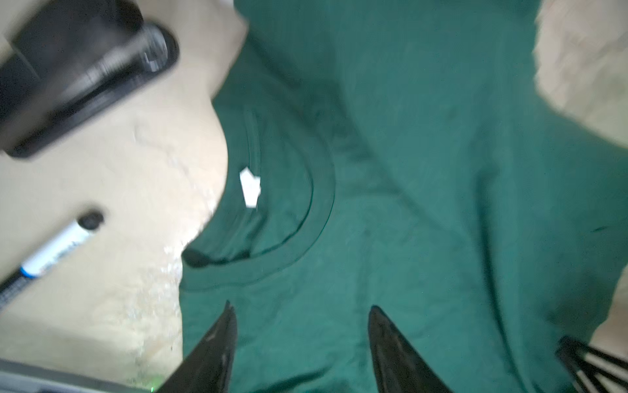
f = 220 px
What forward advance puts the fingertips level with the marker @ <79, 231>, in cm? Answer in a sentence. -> The approach depth from the fingertips to the marker @ <79, 231> is about 8.8 cm.
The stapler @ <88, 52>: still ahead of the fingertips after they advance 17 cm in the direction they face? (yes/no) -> no
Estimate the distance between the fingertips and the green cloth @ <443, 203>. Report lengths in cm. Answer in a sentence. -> Measured from the fingertips, the green cloth @ <443, 203> is 22.8 cm away.
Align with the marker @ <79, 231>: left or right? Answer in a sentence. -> With the gripper as reference, the marker @ <79, 231> sits to the left.
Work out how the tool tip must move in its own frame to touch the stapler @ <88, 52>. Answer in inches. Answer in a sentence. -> It's 4.9 in left, 3.8 in up and 3.5 in forward in the gripper's frame.
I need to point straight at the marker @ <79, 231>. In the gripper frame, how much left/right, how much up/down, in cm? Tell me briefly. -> Move the gripper 18.1 cm left and 2.2 cm down.
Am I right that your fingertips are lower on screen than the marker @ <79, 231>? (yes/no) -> Yes.
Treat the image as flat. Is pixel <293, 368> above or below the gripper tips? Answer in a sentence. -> In the image, pixel <293, 368> is below the gripper tips.
